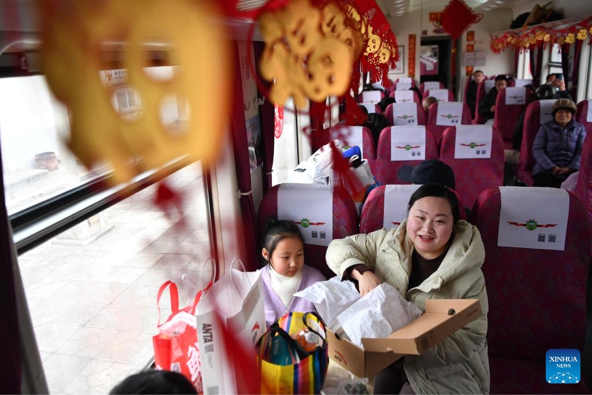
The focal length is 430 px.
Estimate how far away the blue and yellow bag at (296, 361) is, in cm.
120.1
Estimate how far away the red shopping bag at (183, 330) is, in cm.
121.0
